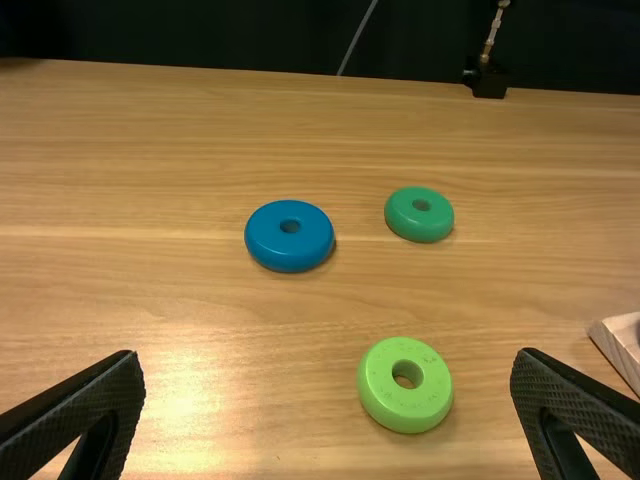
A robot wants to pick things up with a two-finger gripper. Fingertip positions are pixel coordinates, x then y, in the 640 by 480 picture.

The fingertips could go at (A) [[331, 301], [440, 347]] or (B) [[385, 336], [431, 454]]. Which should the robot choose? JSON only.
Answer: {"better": "B", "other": "misses"}

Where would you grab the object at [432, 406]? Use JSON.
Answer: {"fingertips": [[343, 358], [465, 425]]}

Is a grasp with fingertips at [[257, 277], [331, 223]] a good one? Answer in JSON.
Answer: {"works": true}

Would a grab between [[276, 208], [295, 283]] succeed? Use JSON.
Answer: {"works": true}

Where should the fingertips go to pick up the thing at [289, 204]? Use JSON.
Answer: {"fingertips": [[232, 240], [345, 243]]}

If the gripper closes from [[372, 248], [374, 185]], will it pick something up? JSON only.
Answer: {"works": false, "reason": "slips"}

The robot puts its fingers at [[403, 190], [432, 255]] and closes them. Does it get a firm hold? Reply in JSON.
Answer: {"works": true}

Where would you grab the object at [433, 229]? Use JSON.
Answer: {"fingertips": [[372, 206], [463, 233]]}

